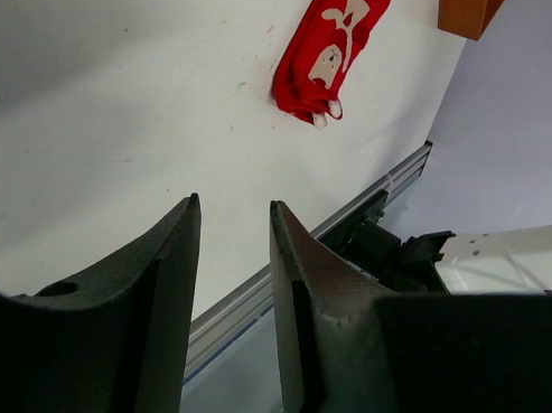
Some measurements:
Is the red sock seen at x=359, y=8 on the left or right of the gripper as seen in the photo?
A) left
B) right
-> B
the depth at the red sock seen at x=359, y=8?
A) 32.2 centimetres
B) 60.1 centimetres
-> A
